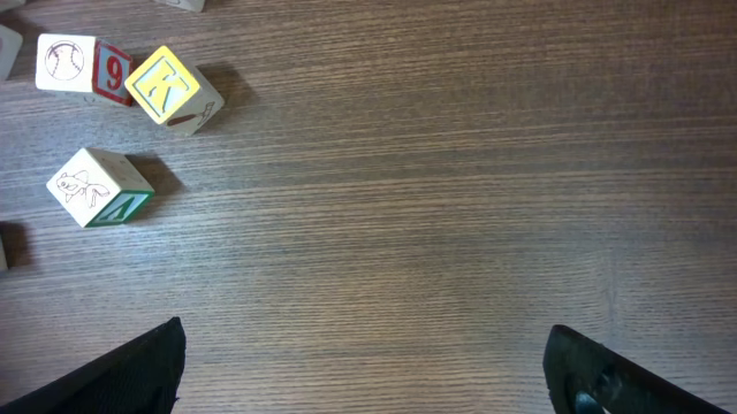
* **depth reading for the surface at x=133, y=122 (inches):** 8.6
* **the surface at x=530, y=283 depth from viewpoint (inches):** 8.2
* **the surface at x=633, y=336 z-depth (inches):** 8.1
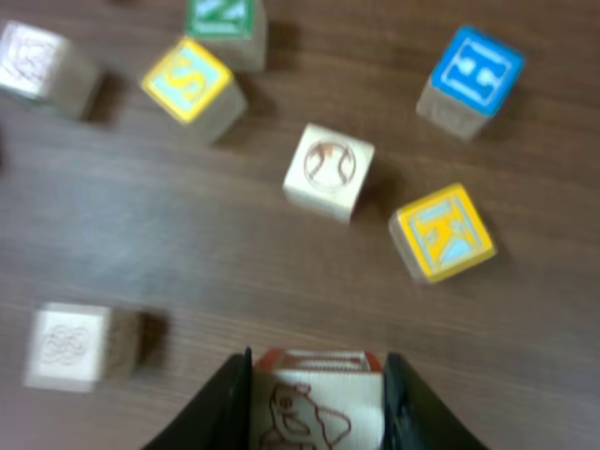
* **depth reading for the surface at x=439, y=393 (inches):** 7.1
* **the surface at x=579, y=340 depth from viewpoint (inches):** 6.9
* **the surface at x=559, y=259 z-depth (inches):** 7.2
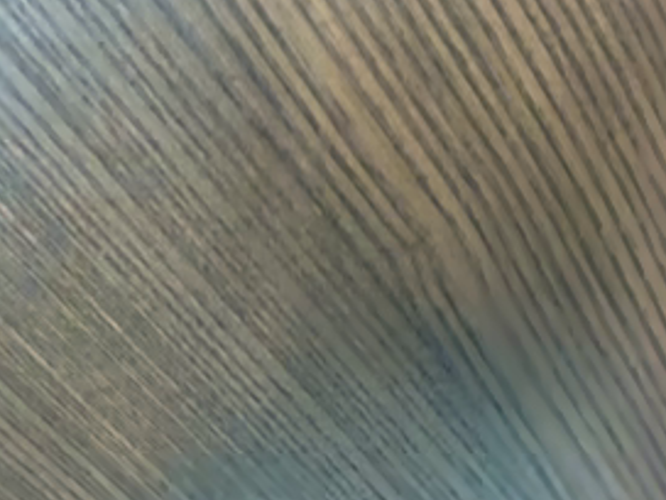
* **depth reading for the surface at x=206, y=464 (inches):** 5.7
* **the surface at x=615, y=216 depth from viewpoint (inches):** 5.2
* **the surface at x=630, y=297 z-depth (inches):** 5.4
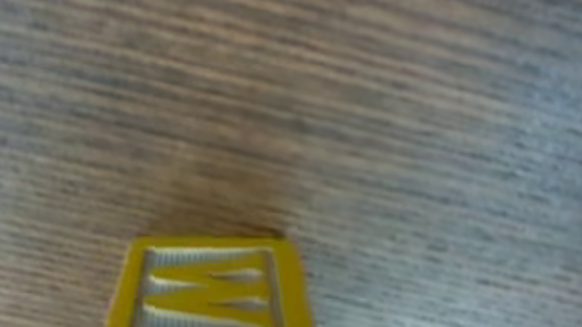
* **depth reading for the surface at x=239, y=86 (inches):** 3.7
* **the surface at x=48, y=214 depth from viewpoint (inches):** 3.9
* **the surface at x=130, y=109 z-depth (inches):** 3.6
